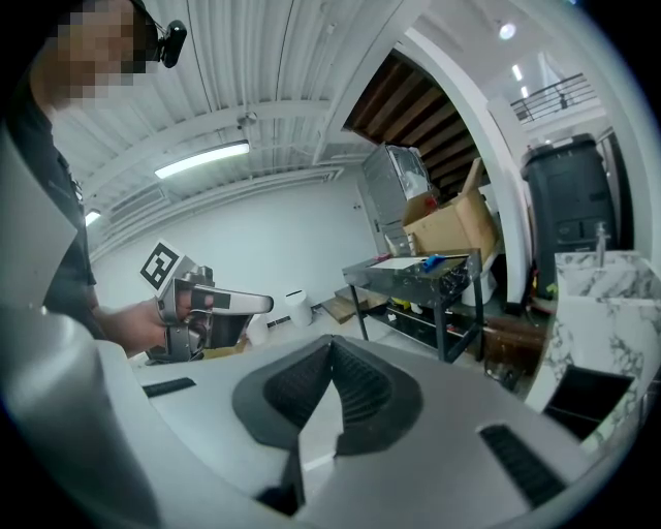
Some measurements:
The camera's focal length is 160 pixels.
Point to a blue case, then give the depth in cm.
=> Blue case not found
